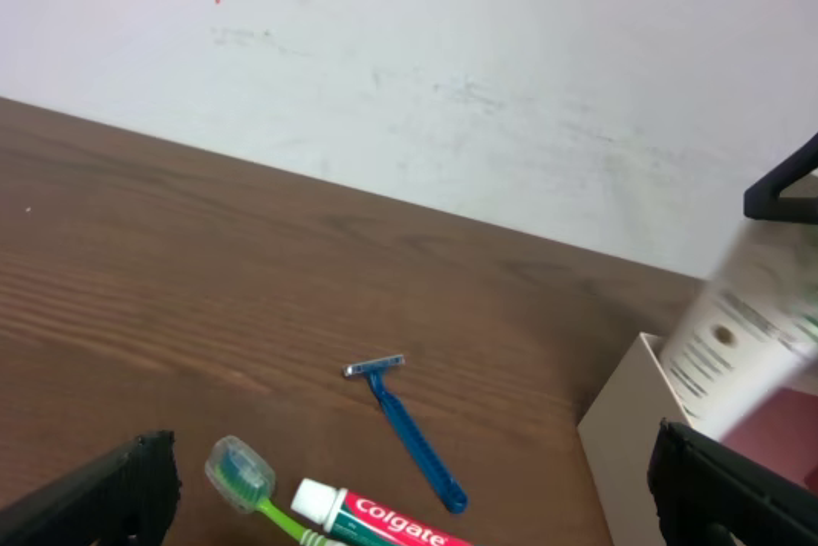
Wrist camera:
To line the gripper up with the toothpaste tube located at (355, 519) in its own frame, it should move 2.3 cm left and 13.8 cm down.
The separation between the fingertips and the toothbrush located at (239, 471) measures 18.0 cm.
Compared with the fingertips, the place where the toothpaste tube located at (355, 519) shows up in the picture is lower.
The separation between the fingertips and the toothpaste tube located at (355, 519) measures 16.8 cm.
